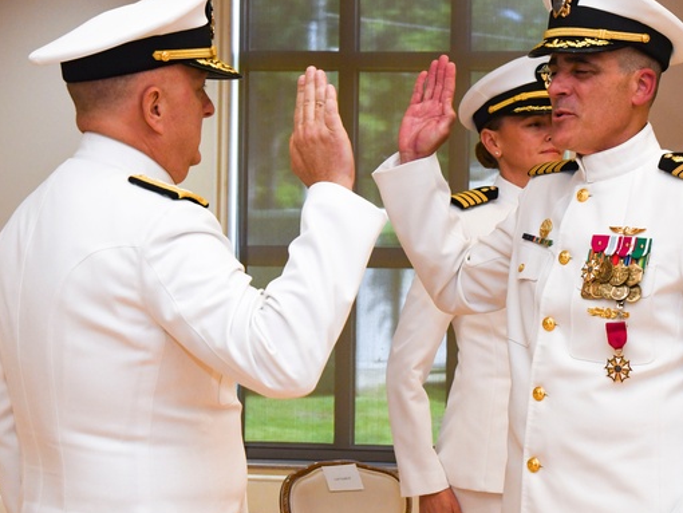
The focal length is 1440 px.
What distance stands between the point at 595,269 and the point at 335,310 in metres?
0.59

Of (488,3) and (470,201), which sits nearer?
(470,201)

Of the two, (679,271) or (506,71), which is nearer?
(679,271)

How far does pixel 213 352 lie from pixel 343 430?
13.7 feet

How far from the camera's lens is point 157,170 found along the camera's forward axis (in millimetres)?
2146

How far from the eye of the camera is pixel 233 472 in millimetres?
2134

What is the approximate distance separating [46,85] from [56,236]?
3914mm

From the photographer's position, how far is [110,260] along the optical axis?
2008mm

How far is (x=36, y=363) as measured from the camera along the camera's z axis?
6.78 feet

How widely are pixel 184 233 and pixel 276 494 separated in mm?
3900

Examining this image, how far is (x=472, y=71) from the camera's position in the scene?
5.98 metres

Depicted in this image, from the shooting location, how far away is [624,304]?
7.70 feet

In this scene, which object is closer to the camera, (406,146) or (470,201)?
(406,146)

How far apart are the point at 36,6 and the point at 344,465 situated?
2.86 meters

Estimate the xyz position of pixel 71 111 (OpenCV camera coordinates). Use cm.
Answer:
(-109, -58, 581)

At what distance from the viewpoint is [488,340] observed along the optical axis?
133 inches

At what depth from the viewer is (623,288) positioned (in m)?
2.35

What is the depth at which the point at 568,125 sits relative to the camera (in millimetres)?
2464

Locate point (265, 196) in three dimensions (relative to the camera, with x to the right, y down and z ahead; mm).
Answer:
(-321, -256, 6097)

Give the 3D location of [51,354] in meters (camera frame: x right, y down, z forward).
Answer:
(-0.41, 0.14, 2.04)

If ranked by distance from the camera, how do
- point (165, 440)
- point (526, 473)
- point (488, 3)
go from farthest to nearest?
point (488, 3) > point (526, 473) > point (165, 440)

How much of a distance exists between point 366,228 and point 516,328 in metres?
0.58

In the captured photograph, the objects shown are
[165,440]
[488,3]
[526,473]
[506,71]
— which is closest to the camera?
[165,440]
